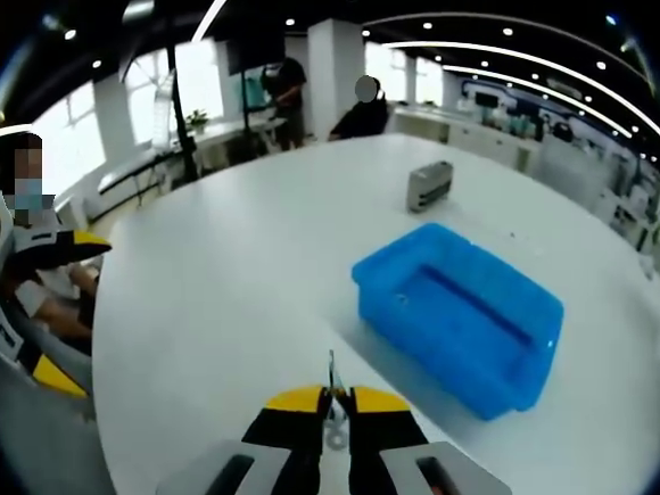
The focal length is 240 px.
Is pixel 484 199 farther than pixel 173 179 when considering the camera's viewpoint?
No

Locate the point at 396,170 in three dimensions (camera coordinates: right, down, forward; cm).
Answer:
(16.0, -19.0, 55.2)

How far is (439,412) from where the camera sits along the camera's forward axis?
0.439ft

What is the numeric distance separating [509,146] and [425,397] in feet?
7.998

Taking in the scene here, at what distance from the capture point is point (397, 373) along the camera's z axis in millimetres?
165

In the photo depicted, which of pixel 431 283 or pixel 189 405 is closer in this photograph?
pixel 189 405

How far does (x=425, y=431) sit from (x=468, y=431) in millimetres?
35

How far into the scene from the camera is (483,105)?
3.319m

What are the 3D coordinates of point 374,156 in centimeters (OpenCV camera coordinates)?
(12.8, -26.5, 65.7)

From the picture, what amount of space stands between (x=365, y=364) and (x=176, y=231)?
38.1cm

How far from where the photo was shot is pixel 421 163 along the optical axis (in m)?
0.612

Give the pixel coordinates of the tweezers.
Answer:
(333, 378)

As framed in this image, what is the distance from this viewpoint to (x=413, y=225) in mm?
340

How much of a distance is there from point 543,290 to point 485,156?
93.81 inches

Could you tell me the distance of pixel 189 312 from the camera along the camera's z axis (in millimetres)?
222

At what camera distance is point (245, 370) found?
6.77 inches

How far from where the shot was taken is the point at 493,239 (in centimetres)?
31.0

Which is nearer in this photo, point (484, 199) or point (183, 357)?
point (183, 357)
